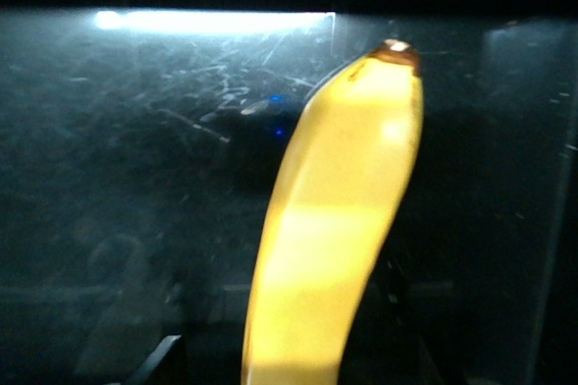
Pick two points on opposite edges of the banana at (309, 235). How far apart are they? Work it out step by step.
True size: about 3.5 cm
Edge pixels: (263, 228), (381, 246)
Size in pixels = sqrt((381 - 263)^2 + (246 - 228)^2) = 119 px
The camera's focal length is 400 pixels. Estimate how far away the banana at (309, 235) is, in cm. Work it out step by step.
Distance from the camera = focal length * true size / size in pixels = 400 * 3.5 / 119 = 11.8 cm
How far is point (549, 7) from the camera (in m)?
0.133
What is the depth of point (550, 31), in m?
0.136
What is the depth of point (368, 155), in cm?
10.9
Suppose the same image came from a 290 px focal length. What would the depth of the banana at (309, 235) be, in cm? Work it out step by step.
Distance from the camera = focal length * true size / size in pixels = 290 * 3.5 / 119 = 8.5 cm
